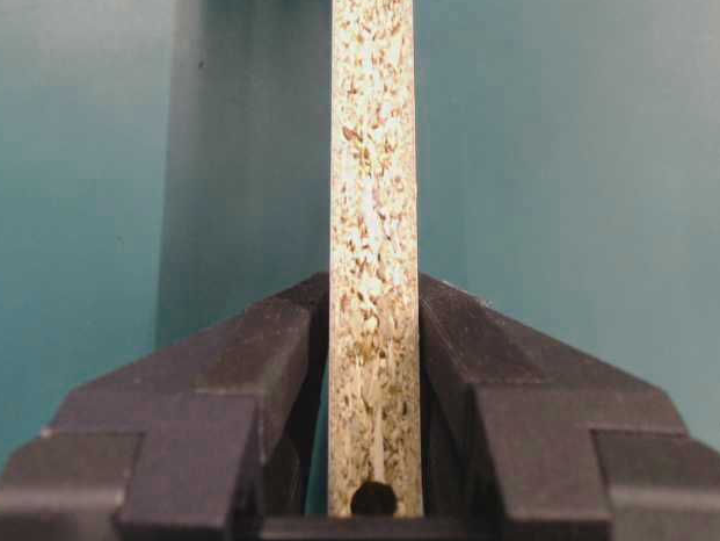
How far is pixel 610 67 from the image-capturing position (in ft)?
0.627

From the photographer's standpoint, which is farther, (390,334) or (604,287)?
(604,287)

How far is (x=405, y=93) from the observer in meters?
0.154

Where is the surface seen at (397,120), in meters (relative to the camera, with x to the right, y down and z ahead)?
(0.008, -0.031, 0.153)

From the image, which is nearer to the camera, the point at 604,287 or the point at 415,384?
the point at 415,384

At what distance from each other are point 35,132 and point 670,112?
0.160m

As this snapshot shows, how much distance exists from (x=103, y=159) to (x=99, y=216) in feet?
0.048

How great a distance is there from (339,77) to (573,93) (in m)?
0.069

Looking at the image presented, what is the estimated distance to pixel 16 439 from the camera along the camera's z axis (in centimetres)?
16.7

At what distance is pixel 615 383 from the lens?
0.086 metres

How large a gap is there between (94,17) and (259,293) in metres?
0.084

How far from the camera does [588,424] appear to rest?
78 millimetres

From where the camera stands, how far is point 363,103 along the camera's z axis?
0.153 m

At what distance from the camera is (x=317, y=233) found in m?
0.179

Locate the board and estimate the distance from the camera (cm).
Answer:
(373, 202), 15.0 cm

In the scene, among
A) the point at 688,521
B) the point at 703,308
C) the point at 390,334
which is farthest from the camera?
the point at 703,308

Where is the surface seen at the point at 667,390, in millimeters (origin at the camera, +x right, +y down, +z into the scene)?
(73, 28, 175)

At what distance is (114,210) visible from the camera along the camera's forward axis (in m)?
0.178
